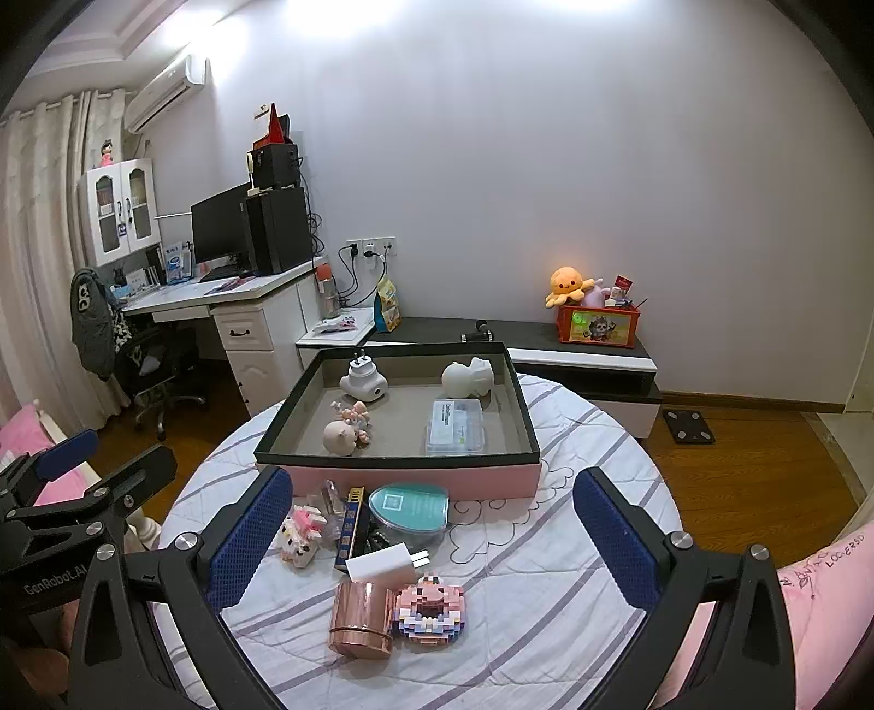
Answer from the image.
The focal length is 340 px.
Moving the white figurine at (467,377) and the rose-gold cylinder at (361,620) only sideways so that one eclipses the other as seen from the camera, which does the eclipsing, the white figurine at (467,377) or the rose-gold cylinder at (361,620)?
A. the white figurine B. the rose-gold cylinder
B.

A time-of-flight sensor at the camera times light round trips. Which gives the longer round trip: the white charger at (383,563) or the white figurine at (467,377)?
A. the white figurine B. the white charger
A.

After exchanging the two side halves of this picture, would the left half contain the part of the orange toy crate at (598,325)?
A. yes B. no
A.

